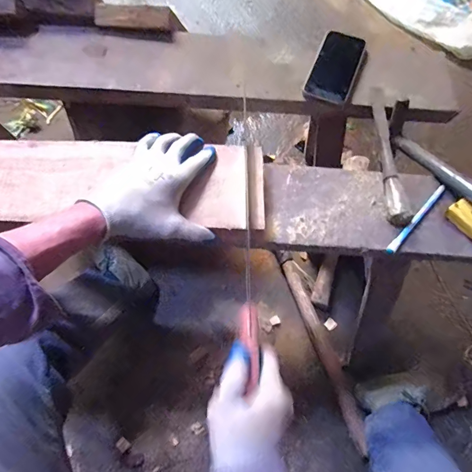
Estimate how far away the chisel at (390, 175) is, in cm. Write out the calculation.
Edge pixels: (372, 105), (405, 225)
True size parallel to the image plane ≈ 18.9 cm
Apparent size = sqrt((405 - 372)^2 + (225 - 105)^2) = 124 px
Focal length ≈ 350 px
Depth = focal length * true size / apparent size = 350 * 18.9 / 124 = 53.3 cm
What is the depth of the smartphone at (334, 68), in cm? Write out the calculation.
Edge pixels: (347, 34), (323, 101)
True size parallel to the image plane ≈ 12.3 cm
Apparent size = sqrt((347 - 323)^2 + (101 - 34)^2) = 71 px
Depth = focal length * true size / apparent size = 350 * 12.3 / 71 = 60.6 cm
